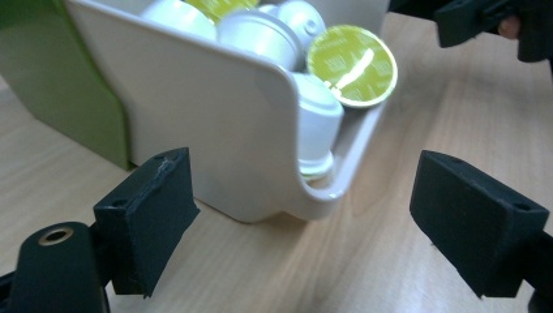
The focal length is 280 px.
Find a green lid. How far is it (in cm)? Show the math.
Location: (350, 58)
Edge pixels: (323, 34), (386, 97)
Size in pixels = √((386 − 323)² + (97 − 34)²) = 89 px
Real size ≈ 5.1 cm
Distance = focal length × real size / size in pixels = 280 × 5.1 / 89 = 16.0 cm
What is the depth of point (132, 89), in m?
0.130
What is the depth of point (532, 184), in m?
0.201
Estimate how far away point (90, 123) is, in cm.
17.2
